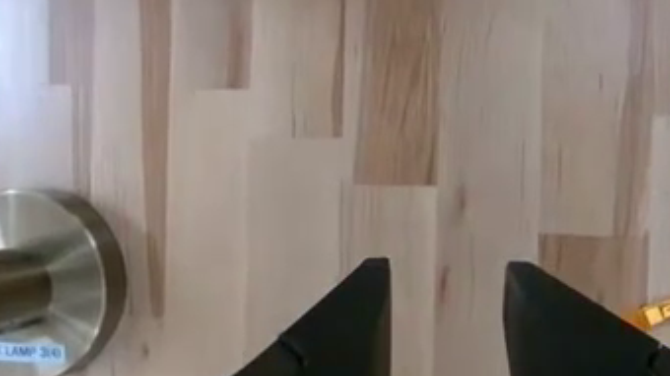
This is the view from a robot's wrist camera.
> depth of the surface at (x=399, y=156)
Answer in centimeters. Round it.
28 centimeters
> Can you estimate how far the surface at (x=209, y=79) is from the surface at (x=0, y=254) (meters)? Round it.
0.13 meters
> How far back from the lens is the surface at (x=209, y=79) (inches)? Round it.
12 inches
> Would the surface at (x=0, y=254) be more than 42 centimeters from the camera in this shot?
no
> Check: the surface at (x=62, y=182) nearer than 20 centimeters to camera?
no
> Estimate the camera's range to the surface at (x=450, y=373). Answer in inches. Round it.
11 inches
